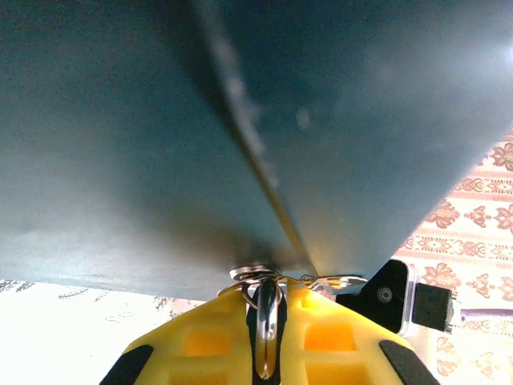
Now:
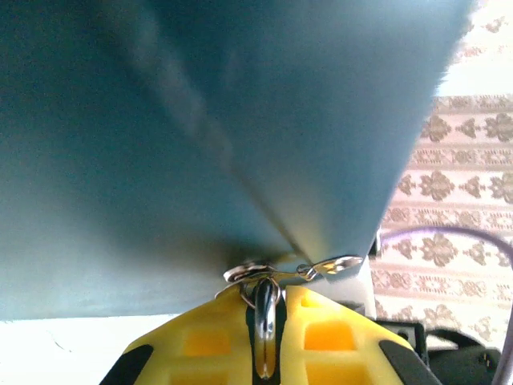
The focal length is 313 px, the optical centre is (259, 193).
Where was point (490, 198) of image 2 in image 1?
[495, 229]
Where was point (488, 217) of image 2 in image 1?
[493, 249]
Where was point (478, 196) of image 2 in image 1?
[484, 226]
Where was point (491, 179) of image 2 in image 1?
[497, 209]
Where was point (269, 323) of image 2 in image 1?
moved
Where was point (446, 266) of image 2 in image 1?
hidden
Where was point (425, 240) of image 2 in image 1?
[428, 268]
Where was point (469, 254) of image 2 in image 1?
[472, 286]
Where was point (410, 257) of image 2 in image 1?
hidden
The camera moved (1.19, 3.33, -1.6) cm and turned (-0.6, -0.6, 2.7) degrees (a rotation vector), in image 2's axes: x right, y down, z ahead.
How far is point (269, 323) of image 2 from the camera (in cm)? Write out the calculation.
In image 1: it moved, so can't triangulate
Depth ≈ 7.2 cm
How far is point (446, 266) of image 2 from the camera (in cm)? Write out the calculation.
In image 1: hidden, so can't triangulate
Depth ≈ 63.0 cm
